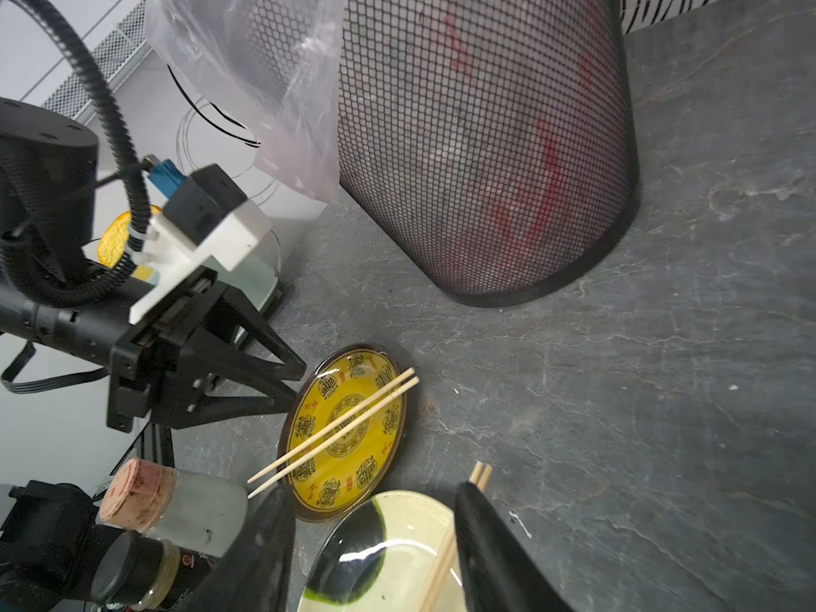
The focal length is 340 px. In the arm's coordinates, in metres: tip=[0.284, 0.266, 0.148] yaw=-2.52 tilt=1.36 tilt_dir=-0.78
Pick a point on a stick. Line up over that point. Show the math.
Stick: at (384, 393)
Where the gripper would land: (547, 593)
Gap right in the picture ≈ -0.080 m
Gap up in the picture ≈ 0.130 m
Picture right, in the arm's axes = (cos(yaw), sin(yaw)) = (cos(-2.52), sin(-2.52)) = (-0.813, -0.582)
Picture up, in the arm's axes = (-sin(yaw), cos(yaw)) = (0.582, -0.813)
Move = gap right × picture right + gap up × picture up = -0.080 × (-0.813, -0.582) + 0.130 × (0.582, -0.813) = (0.141, -0.059) m
Goal = tip + move = (0.284, 0.266) + (0.141, -0.059) = (0.425, 0.207) m
Distance to move = √(0.141² + (-0.059)²) = 0.153 m
Lined up to begin with (within 0.02 m)? 0.153 ≥ 0.02, so no
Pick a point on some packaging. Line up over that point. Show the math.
Packaging: at (272, 83)
Where the gripper would land: (547, 593)
Gap right in the picture ≈ -0.001 m
Gap up in the picture ≈ 0.156 m
Picture right, in the arm's axes = (cos(yaw), sin(yaw)) = (cos(-2.52), sin(-2.52)) = (-0.813, -0.582)
Picture up, in the arm's axes = (-sin(yaw), cos(yaw)) = (0.582, -0.813)
Move = gap right × picture right + gap up × picture up = -0.001 × (-0.813, -0.582) + 0.156 × (0.582, -0.813) = (0.092, -0.126) m
Goal = tip + move = (0.284, 0.266) + (0.092, -0.126) = (0.376, 0.140) m
Distance to move = √(0.092² + (-0.126)²) = 0.156 m
Lined up to begin with (within 0.02 m)? 0.156 ≥ 0.02, so no
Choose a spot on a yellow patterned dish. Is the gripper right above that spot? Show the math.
Yellow patterned dish: at (336, 479)
Where the gripper would land: (547, 593)
Gap right in the picture ≈ -0.141 m
Gap up in the picture ≈ 0.085 m
Picture right, in the arm's axes = (cos(yaw), sin(yaw)) = (cos(-2.52), sin(-2.52)) = (-0.813, -0.582)
Picture up, in the arm's axes = (-sin(yaw), cos(yaw)) = (0.582, -0.813)
Move = gap right × picture right + gap up × picture up = -0.141 × (-0.813, -0.582) + 0.085 × (0.582, -0.813) = (0.164, 0.013) m
Goal = tip + move = (0.284, 0.266) + (0.164, 0.013) = (0.448, 0.279) m
Distance to move = √(0.164² + 0.013²) = 0.165 m
Lined up (within 0.02 m)? 0.165 ≥ 0.02, so no
